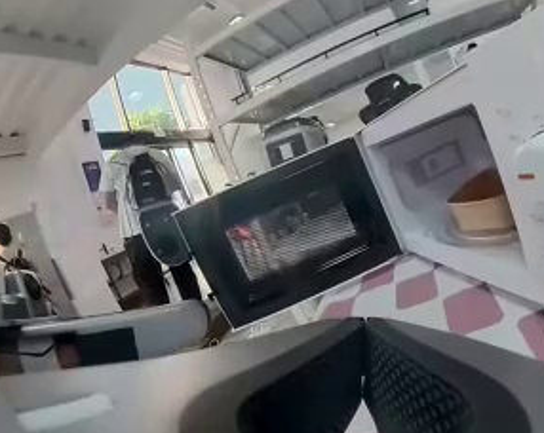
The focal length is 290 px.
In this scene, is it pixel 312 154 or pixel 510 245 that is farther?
pixel 312 154

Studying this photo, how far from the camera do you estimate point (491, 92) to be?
0.416 ft

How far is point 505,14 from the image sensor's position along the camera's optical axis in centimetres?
96.4

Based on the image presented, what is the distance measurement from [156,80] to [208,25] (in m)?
1.628

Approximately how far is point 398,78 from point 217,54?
1.135 metres

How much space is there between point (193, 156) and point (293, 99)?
15.671 ft

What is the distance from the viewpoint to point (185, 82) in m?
6.382

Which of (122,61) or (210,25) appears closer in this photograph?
(122,61)

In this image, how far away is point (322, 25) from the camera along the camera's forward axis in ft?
5.248

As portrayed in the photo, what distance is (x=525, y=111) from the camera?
0.347ft

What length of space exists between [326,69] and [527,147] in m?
1.304

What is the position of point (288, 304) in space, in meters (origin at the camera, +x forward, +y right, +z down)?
(0.518, 0.024, 0.159)

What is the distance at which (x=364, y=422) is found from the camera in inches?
8.83

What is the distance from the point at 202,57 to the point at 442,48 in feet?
4.779

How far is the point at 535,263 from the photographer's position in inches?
6.62

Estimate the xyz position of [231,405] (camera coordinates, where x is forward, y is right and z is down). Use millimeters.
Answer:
(62, -11, 42)

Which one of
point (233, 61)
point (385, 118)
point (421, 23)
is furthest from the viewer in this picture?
point (233, 61)

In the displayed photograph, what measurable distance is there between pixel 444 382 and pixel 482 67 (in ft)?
0.558

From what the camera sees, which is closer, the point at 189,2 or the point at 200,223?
the point at 200,223

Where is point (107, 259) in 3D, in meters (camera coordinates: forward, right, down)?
(3.870, -2.209, 0.581)

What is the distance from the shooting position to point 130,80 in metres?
5.361

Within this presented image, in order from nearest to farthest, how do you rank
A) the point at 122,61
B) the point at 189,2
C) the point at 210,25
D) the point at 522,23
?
1. the point at 522,23
2. the point at 189,2
3. the point at 122,61
4. the point at 210,25

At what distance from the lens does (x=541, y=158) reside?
0.098 metres
